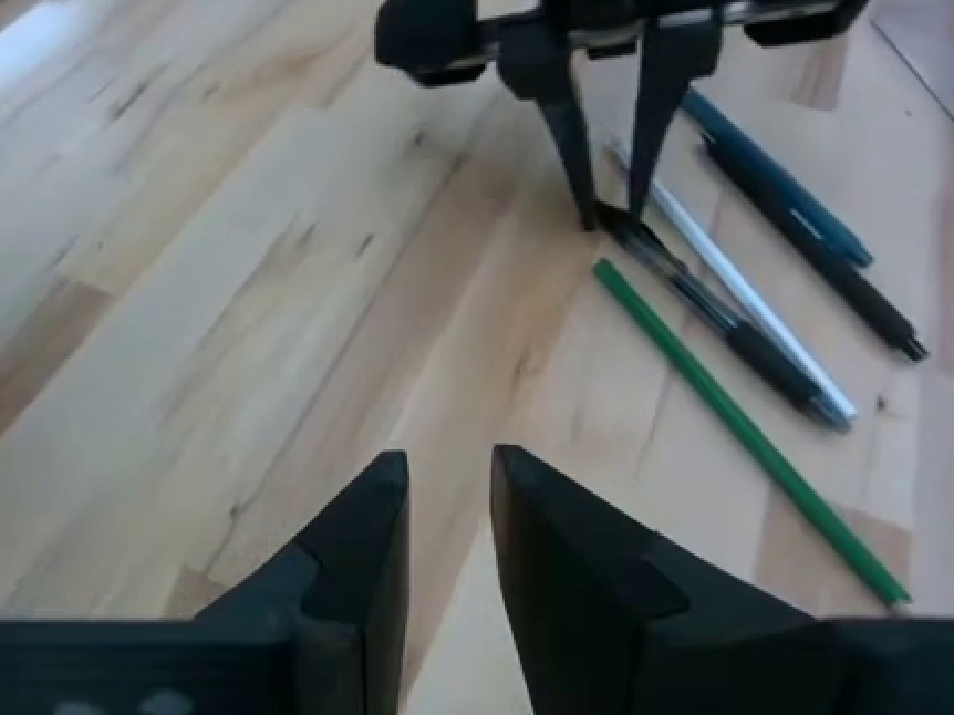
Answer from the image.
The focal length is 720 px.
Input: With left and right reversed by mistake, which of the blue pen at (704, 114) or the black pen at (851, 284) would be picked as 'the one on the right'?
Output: the blue pen
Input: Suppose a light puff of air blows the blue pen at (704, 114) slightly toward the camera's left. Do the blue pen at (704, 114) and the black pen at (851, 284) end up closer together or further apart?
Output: further apart
